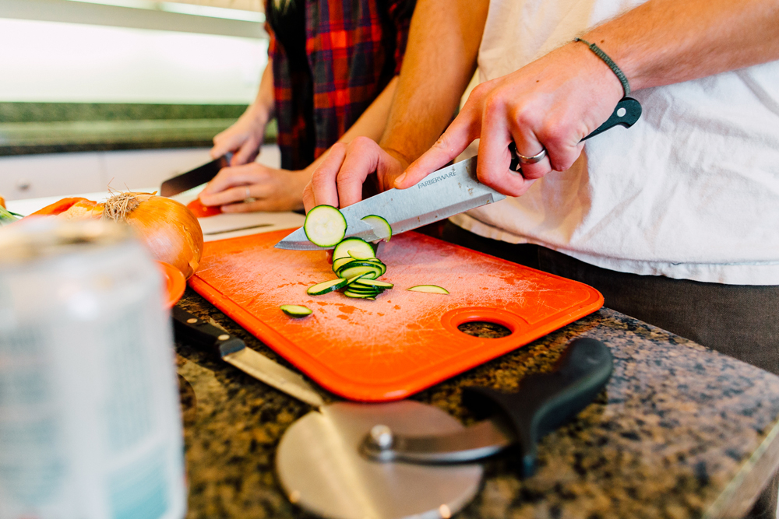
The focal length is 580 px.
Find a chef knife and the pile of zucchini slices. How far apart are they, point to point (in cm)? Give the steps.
Chef knife: at (435, 194), depth ≈ 48.8 cm
Pile of zucchini slices: at (354, 271), depth ≈ 45.0 cm
Difference across the image ≈ 9.1 cm
Depth difference = 48.8 − 45.0 = 3.8 cm
Distance = √(difference across the image² + depth difference²) = √(9.1² + 3.8²) = 9.9 cm
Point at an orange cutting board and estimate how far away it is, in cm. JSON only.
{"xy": [389, 322], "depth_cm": 39.3}
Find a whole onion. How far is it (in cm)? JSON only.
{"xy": [160, 227], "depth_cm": 44.1}
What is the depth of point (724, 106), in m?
0.445
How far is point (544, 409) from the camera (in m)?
0.276
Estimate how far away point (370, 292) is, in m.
0.424
